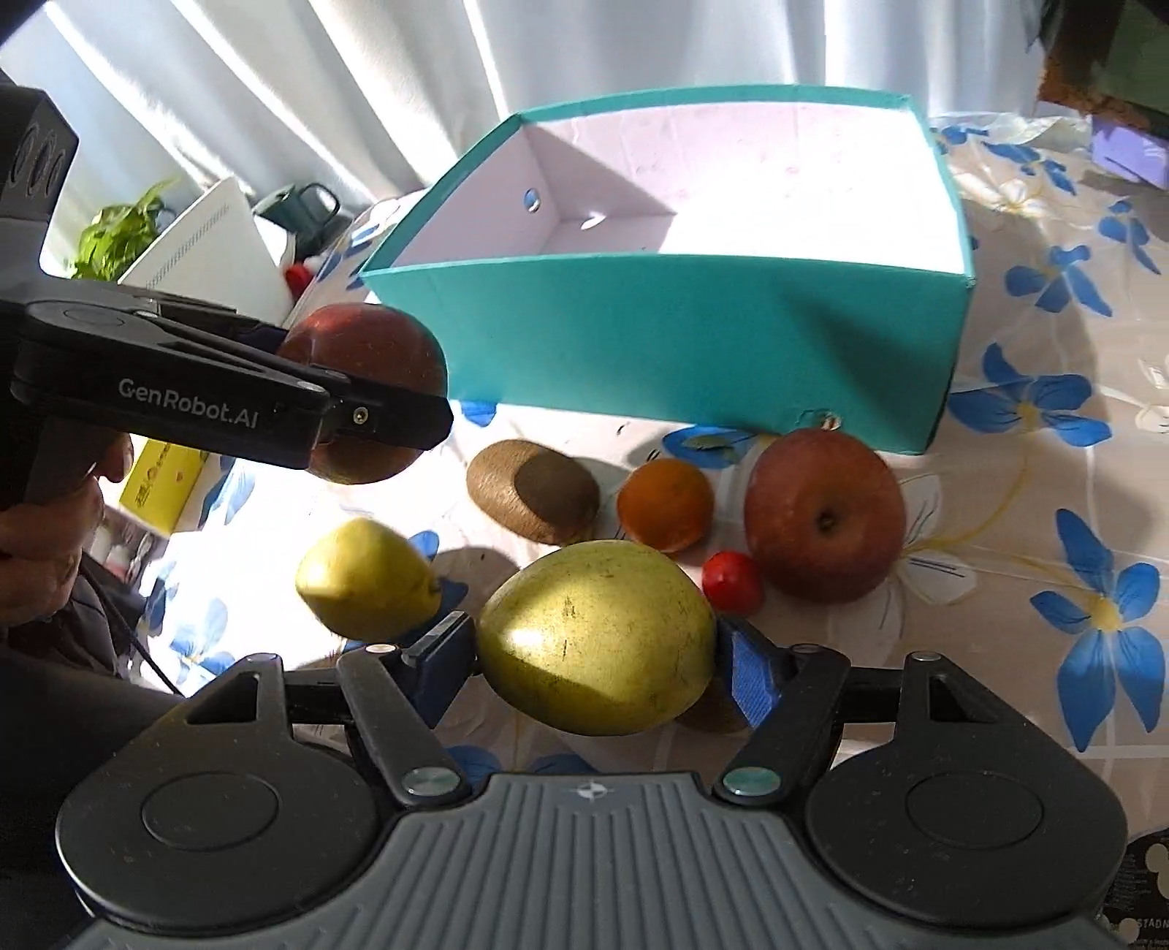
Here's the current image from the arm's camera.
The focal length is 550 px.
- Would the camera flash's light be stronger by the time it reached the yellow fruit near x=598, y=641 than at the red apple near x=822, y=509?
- yes
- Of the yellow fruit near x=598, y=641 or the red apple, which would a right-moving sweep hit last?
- the red apple
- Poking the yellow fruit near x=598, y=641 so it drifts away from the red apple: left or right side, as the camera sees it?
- right
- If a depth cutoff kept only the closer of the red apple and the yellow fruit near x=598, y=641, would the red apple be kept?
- no
